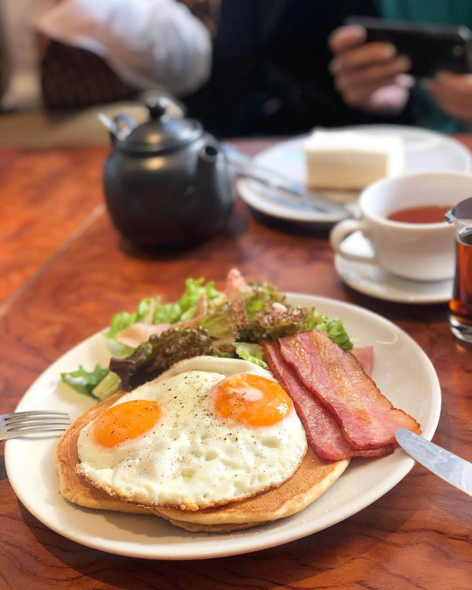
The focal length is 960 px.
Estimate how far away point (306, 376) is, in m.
0.61
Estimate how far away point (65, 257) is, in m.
0.93
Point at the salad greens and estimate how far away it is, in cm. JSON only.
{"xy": [203, 334], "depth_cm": 66.2}
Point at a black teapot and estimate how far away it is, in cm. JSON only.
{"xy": [166, 180], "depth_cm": 84.3}
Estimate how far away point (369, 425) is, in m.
0.57
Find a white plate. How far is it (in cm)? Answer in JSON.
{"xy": [175, 542], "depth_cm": 53.0}
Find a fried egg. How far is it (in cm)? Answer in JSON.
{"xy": [195, 438], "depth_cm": 56.7}
